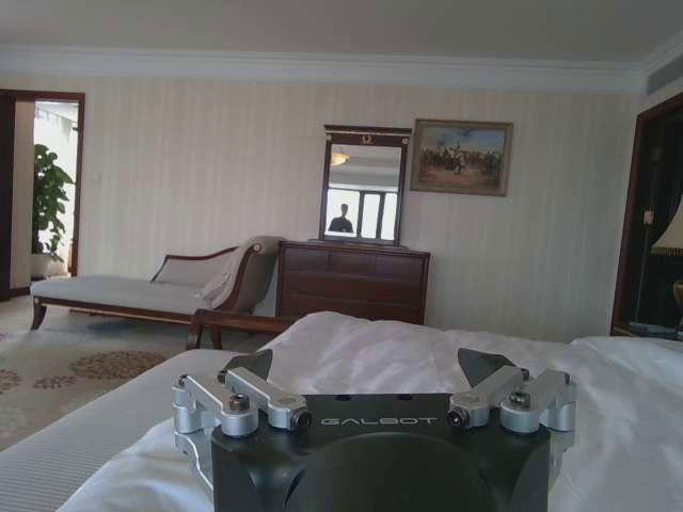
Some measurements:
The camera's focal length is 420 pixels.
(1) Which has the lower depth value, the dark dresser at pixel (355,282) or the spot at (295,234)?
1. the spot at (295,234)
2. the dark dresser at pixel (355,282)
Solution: 2.
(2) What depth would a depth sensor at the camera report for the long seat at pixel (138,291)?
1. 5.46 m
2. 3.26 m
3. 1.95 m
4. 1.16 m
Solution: 2.
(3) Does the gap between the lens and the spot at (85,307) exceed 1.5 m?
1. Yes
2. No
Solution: 1.
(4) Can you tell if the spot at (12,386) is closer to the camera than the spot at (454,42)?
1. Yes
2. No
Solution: 1.
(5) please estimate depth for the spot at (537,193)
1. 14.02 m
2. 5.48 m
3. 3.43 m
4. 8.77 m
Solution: 3.
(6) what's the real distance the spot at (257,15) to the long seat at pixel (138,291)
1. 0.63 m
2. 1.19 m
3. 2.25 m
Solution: 3.
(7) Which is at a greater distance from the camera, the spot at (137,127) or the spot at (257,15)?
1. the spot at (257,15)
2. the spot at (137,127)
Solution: 2.
